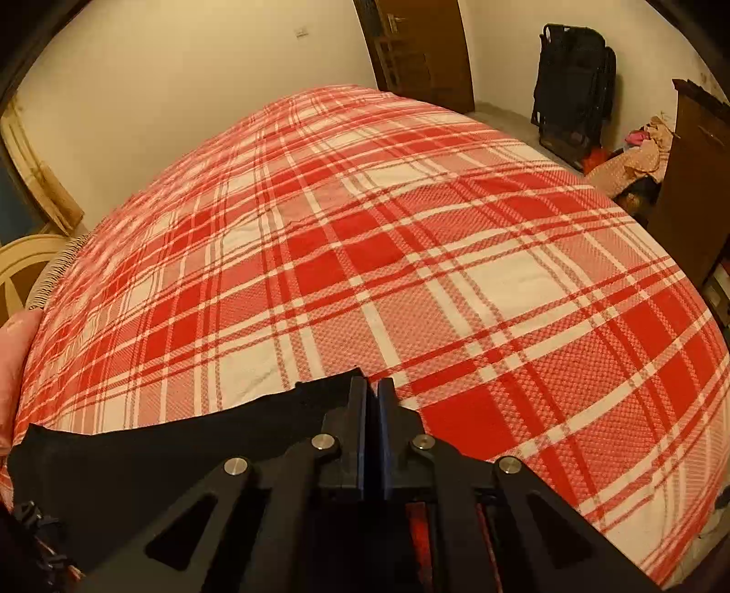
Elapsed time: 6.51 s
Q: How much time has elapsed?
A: The elapsed time is 6.51 s.
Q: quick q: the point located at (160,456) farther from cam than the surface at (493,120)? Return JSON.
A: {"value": false}
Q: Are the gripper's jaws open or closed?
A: The gripper's jaws look closed or nearly closed.
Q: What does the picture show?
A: A robot gripper is over a black cloth on a bed with a red and white plaid cover, in a room with pale walls and a brown door.
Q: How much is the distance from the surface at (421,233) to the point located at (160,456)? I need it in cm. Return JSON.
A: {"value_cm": 23.2}
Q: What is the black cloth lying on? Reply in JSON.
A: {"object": "black cloth", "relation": "on", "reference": "bed"}
